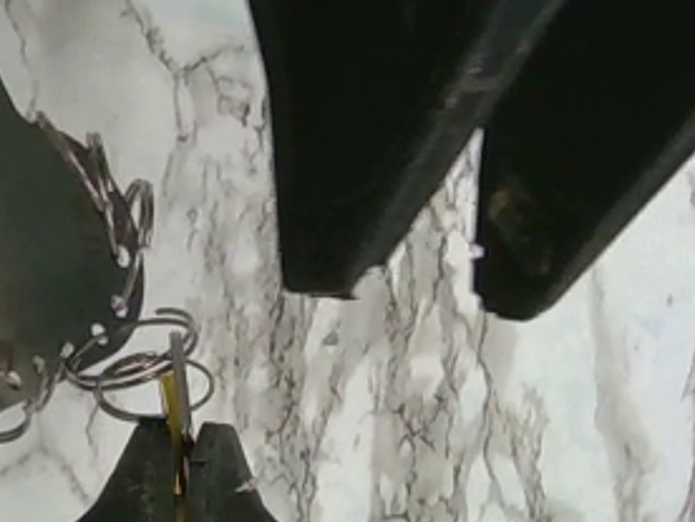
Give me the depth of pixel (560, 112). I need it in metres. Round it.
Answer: around 0.15 metres
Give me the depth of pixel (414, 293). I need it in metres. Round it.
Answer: around 0.37 metres
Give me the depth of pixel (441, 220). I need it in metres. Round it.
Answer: around 0.38 metres
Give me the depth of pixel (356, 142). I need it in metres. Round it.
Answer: around 0.12 metres
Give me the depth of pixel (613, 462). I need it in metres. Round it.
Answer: around 0.44 metres
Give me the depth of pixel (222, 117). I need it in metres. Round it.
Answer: around 0.32 metres
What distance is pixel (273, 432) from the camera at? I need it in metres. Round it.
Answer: around 0.34 metres
